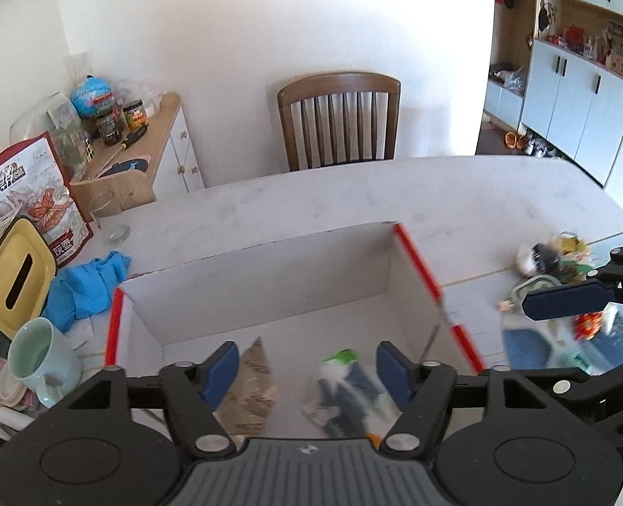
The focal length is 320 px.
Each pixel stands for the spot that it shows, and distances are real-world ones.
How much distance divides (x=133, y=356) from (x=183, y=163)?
2.552 feet

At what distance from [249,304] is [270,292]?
0.089 feet

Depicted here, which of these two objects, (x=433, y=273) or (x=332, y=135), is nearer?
(x=433, y=273)

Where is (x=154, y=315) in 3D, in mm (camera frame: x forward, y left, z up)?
(311, 166, -65)

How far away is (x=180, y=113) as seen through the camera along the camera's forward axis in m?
0.962

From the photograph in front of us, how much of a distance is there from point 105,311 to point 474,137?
5.395 feet

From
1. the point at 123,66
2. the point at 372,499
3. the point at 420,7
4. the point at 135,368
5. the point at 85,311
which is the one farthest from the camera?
the point at 420,7

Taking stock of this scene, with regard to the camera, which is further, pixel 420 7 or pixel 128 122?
pixel 420 7

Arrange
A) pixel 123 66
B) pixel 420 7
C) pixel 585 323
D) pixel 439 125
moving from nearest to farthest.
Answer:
pixel 585 323, pixel 123 66, pixel 420 7, pixel 439 125

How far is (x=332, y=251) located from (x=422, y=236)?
0.196m

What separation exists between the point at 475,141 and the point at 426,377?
5.464ft

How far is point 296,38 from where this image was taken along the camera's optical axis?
37.64 inches

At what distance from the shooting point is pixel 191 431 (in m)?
0.061

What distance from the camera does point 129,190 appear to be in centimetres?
55.5

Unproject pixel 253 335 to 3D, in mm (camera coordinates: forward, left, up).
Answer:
(353, 66, -92)

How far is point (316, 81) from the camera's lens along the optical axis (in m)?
1.011

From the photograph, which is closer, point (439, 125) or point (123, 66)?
point (123, 66)

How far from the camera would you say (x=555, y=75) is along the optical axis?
167.8cm

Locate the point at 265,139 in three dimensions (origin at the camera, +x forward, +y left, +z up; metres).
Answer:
(1.198, 0.177, 0.442)

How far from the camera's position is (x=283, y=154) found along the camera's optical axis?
4.136ft

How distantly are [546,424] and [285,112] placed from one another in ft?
3.655

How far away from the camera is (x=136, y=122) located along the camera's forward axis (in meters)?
0.793

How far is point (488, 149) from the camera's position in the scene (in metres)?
2.296
